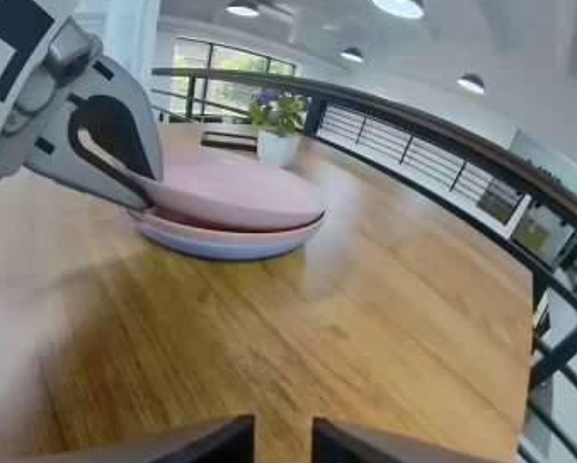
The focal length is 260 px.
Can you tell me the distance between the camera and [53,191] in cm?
30.5

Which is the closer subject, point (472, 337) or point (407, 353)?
point (407, 353)

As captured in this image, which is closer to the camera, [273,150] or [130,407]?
[130,407]

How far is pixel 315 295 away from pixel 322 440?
0.163 meters

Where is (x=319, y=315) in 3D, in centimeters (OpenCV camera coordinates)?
(2.8, 7.3, 21.7)

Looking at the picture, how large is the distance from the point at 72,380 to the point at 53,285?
0.334ft

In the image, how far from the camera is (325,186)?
53.3cm

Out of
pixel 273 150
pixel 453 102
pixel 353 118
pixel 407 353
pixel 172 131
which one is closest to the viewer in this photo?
pixel 407 353

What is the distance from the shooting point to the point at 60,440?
0.081 meters

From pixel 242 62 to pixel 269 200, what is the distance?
6.428 m

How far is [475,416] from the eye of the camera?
0.155 meters

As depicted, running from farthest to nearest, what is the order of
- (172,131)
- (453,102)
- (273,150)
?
(453,102) → (172,131) → (273,150)

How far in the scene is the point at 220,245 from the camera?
0.215 metres

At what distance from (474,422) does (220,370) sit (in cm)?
21.4

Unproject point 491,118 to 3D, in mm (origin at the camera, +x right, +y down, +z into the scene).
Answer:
(3802, -2369, 4243)

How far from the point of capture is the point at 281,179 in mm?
331

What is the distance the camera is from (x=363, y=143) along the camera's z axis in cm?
615.9

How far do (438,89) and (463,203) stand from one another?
7.770ft

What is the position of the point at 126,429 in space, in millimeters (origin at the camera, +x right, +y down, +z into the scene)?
(-92, 105, 100)

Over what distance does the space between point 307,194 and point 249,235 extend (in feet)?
0.362

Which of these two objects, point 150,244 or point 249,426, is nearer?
point 249,426

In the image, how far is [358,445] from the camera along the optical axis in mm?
67

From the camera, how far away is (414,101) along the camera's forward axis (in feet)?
16.979
